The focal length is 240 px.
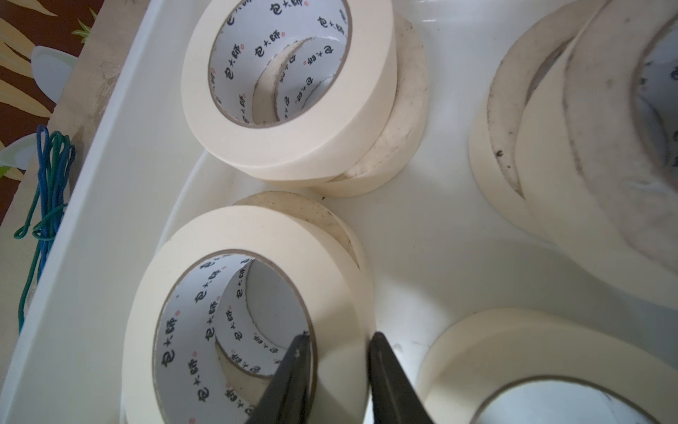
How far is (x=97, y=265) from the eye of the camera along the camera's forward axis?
12.4cm

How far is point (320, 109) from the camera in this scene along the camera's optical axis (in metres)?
0.105

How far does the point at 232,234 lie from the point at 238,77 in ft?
0.331

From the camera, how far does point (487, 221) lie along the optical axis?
14.4 centimetres

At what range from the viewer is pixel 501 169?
11.4 cm

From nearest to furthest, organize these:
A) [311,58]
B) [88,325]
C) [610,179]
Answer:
[610,179]
[88,325]
[311,58]

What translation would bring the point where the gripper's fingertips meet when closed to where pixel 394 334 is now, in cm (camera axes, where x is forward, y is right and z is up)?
(5.3, 3.5, -2.1)

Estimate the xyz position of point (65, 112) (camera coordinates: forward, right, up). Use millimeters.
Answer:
(296, -339, 115)

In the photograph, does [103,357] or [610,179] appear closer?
[610,179]

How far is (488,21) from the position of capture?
15.3cm

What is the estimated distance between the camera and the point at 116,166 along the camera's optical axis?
123mm

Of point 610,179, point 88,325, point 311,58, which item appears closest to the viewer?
point 610,179

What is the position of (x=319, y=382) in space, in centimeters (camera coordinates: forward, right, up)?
(8.0, -0.6, -5.4)

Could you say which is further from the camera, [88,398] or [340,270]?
[88,398]

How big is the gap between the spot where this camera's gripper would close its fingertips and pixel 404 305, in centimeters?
6.9

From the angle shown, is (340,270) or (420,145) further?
(420,145)

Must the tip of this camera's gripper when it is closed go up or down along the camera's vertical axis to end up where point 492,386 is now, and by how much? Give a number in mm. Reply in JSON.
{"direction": "down", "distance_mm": 20}

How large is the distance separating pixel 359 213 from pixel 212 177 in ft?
0.352

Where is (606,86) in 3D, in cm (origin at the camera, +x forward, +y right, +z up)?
(7.7, 8.8, 3.8)

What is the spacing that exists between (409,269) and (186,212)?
0.152m

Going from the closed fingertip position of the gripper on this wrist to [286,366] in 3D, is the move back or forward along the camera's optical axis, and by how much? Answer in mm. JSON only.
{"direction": "back", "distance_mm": 20}

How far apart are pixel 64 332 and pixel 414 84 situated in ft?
0.709

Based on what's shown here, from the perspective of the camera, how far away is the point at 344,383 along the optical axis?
79 millimetres

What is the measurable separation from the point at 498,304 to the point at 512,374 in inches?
1.63

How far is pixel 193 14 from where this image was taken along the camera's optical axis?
137 millimetres

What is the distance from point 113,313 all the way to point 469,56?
262 millimetres

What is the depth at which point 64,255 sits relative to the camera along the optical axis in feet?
0.370
